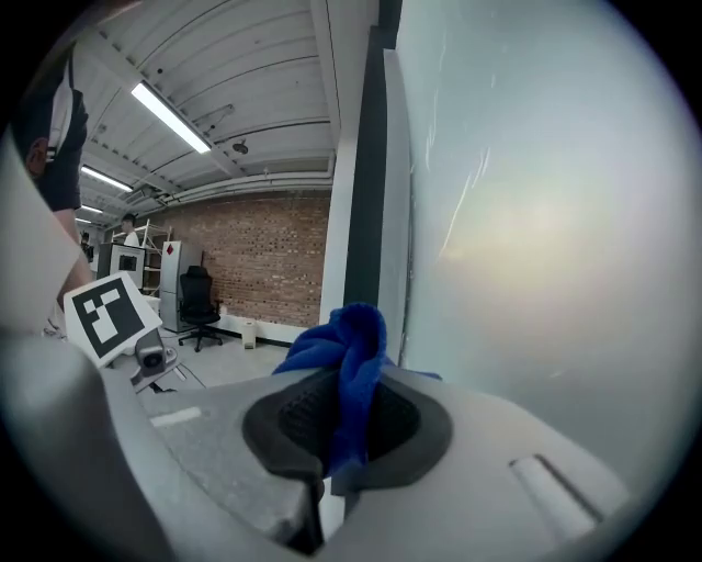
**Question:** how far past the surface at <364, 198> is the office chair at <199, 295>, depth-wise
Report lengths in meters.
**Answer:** 1.55 m

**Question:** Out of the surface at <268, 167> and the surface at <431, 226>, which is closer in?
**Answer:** the surface at <431, 226>

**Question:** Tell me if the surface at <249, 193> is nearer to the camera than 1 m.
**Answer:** no

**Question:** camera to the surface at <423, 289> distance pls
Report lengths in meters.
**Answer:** 0.23 m

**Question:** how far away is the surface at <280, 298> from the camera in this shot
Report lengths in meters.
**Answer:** 2.40 m

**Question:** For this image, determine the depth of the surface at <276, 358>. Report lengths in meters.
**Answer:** 1.98 m

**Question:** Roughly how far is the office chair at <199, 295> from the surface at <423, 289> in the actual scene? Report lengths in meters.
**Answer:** 2.81 m

